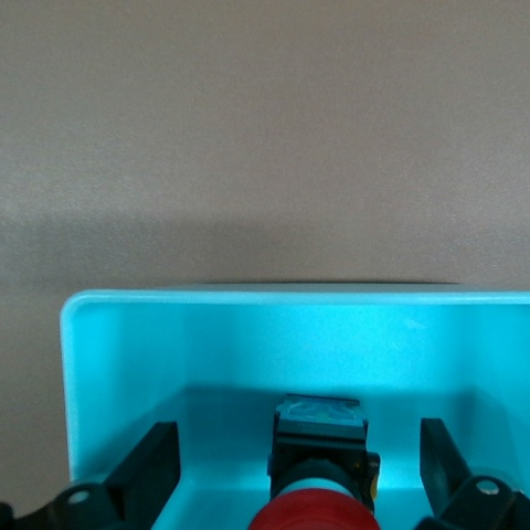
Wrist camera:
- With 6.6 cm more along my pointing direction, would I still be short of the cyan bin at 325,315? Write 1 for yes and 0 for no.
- 0
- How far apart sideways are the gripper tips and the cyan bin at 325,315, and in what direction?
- Right by 0.9 cm
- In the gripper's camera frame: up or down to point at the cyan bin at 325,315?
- Up
